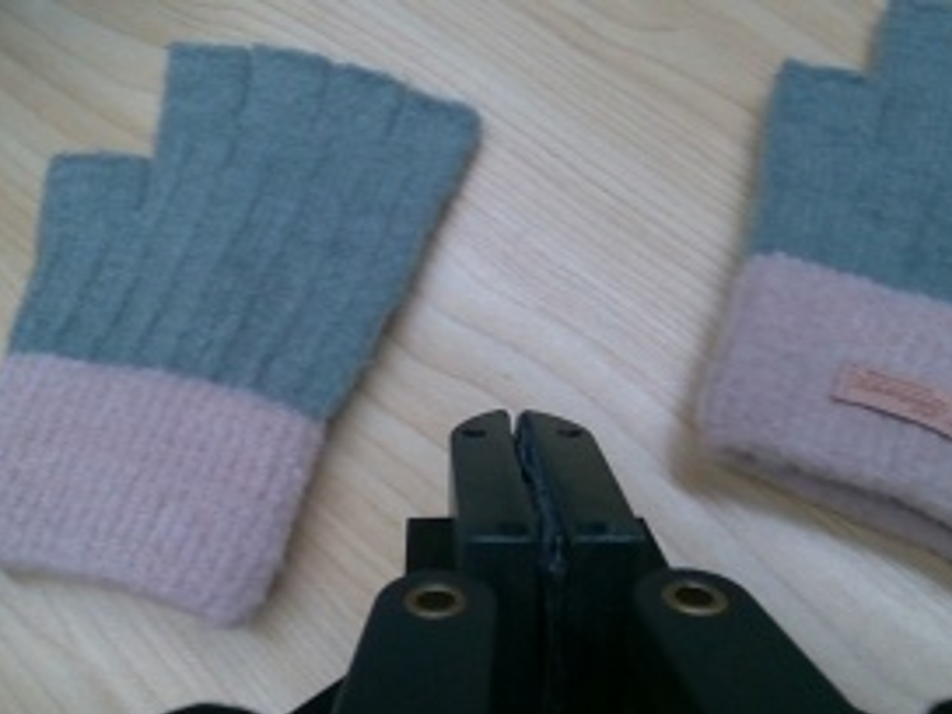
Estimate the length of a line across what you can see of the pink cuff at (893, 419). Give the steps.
Real size ~ 5.4 cm
Endpoints: (852, 517), (943, 301)
Size in pixels = sqrt((943 - 852)**2 + (517 - 301)**2) = 234 px
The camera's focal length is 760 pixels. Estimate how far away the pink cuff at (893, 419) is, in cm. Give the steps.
Distance from the camera = focal length * real size / size in pixels = 760 * 5.4 / 234 = 17.5 cm
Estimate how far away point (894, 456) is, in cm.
16.2
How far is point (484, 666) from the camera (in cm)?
6.1
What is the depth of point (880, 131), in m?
0.197
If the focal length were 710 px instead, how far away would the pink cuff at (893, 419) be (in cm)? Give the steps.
Distance from the camera = focal length * real size / size in pixels = 710 * 5.4 / 234 = 16.4 cm
